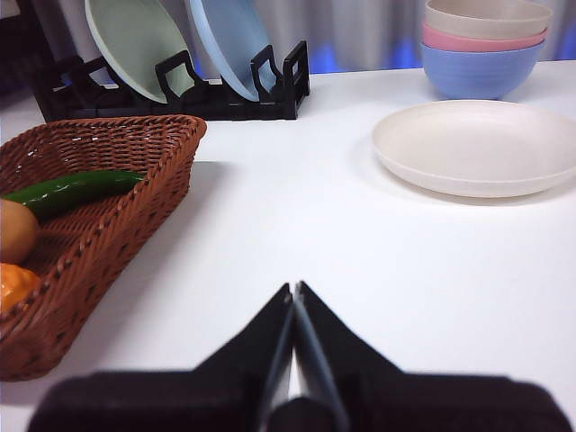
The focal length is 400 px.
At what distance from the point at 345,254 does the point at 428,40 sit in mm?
342

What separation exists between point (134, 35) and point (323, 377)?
65.1 centimetres

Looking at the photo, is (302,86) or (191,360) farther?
(302,86)

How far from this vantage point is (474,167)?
0.396 m

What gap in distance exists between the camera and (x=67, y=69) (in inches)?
26.17

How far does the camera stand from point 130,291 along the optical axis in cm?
30.2

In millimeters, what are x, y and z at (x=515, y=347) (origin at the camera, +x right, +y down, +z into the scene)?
(124, 75, 231)

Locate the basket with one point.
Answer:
[100, 217]

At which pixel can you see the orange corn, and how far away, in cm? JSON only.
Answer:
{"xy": [13, 280], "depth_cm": 23.3}

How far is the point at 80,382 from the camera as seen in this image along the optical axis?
5.6 centimetres

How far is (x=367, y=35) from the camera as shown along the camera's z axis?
0.715m

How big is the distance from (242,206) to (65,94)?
18.19 inches

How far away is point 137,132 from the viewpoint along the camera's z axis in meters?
0.428

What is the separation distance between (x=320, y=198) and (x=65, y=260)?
22.5 cm

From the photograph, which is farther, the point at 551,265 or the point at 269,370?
the point at 551,265

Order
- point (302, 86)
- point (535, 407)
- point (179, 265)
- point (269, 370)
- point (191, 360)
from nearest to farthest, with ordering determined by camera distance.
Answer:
point (535, 407) < point (269, 370) < point (191, 360) < point (179, 265) < point (302, 86)

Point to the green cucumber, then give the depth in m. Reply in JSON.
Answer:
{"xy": [77, 190], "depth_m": 0.372}

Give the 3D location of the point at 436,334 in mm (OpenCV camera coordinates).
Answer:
(85, 72, 244)

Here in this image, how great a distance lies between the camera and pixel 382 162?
0.404 meters

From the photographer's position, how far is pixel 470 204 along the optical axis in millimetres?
352

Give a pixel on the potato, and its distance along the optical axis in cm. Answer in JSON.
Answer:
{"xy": [13, 229], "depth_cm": 29.0}
